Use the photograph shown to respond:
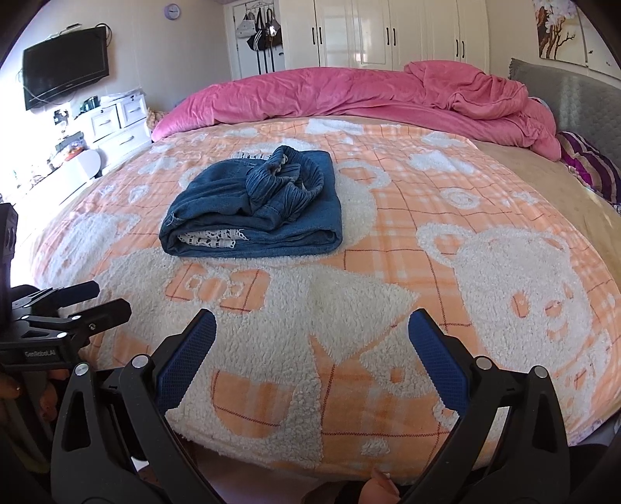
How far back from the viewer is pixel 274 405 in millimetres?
125

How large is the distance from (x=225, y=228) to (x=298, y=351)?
0.133m

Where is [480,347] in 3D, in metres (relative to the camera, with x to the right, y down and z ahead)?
(0.119, 0.070, 0.125)

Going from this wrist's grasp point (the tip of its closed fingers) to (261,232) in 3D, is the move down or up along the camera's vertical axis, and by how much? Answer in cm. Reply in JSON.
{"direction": "up", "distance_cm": 5.1}

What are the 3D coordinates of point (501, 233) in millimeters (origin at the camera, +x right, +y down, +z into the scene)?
(226, -16, 215)

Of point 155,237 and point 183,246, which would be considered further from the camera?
point 155,237

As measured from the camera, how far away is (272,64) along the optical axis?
252.9cm

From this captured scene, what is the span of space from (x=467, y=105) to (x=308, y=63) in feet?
7.345

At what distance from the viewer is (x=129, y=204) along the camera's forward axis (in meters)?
0.351

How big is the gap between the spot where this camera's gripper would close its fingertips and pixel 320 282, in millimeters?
63

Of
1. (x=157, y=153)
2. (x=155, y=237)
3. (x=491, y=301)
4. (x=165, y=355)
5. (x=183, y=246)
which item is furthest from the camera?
(x=157, y=153)

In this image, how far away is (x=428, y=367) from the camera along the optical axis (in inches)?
3.19

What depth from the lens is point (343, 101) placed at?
28.54 inches

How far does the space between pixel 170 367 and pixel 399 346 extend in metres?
0.134

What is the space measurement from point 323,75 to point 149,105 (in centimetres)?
182.7

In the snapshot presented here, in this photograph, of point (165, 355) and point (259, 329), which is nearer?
point (165, 355)

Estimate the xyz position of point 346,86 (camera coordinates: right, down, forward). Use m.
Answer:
(0.130, -0.578, 0.709)

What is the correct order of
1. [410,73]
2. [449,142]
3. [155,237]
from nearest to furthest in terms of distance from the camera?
[155,237], [449,142], [410,73]

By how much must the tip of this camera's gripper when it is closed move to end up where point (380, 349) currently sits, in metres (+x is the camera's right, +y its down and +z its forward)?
(0.045, 0.030, 0.013)

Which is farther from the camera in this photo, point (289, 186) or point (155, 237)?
point (155, 237)

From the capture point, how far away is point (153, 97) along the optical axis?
1.534 metres

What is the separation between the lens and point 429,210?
26.4 centimetres

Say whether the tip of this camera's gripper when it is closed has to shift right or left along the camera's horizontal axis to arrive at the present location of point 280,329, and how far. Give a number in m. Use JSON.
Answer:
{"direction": "left", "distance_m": 0.022}

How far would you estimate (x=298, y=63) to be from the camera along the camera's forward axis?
6.793 feet

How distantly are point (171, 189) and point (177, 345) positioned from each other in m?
0.388

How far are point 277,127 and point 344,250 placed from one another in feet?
1.717

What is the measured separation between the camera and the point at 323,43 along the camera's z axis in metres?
1.867
